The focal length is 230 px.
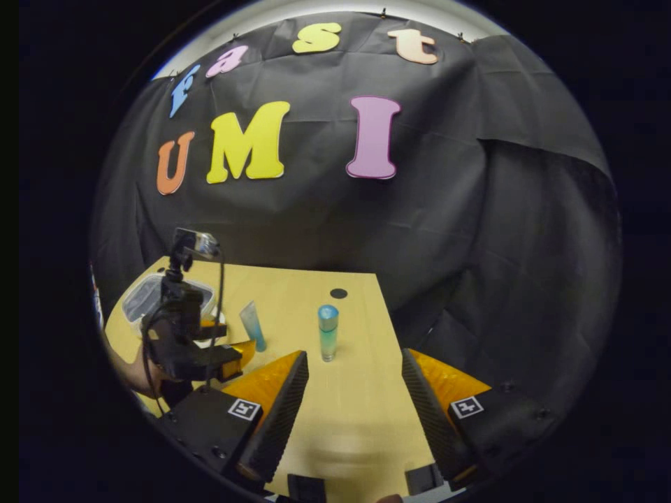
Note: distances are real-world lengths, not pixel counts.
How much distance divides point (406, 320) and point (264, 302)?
735 mm

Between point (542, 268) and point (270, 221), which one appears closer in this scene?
point (542, 268)

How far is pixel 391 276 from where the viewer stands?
3.005ft

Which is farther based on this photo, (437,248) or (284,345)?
(437,248)

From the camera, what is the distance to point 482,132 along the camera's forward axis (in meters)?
0.640

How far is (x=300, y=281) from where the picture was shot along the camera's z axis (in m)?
0.814

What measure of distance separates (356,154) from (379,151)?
8.5 centimetres

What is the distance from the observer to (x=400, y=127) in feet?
2.109

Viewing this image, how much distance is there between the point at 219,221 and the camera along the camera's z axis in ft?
2.667

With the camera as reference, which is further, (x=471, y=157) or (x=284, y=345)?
(x=471, y=157)

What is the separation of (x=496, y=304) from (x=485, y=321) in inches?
4.22

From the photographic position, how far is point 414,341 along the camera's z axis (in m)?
1.124

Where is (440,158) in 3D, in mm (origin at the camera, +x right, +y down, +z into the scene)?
(397, -414, 704)

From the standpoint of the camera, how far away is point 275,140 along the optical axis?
0.683 meters

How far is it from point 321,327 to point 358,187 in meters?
0.568

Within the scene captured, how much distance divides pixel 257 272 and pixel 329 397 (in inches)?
24.85

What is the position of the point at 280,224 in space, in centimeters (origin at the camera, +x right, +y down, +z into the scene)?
(-21.2, -11.7, 81.6)

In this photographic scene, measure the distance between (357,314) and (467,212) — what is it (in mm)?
668

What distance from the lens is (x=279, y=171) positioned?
73.2 centimetres

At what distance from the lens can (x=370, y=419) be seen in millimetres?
299

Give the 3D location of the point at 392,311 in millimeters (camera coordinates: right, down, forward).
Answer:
(276, 334, 1009)
